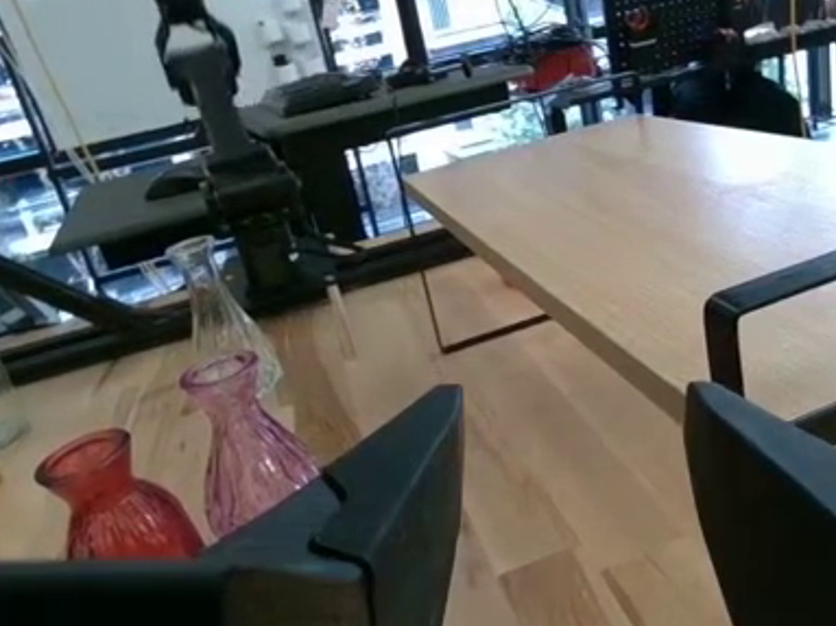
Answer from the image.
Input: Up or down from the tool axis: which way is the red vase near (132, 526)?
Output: down
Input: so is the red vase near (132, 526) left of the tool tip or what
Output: yes
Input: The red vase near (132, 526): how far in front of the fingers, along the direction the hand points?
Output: around 5.7in
